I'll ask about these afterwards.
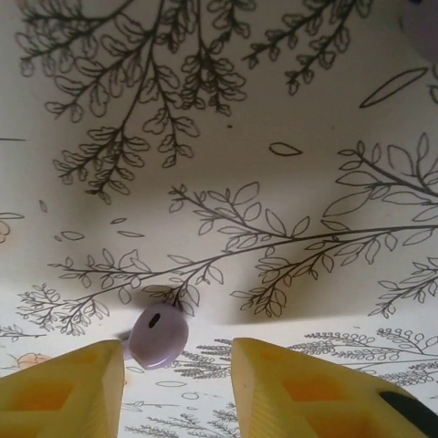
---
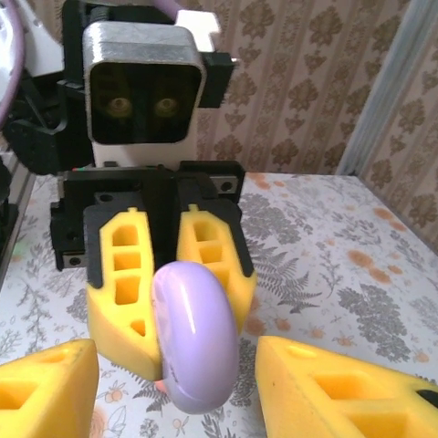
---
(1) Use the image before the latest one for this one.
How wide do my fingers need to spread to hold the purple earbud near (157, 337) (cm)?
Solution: 1.7
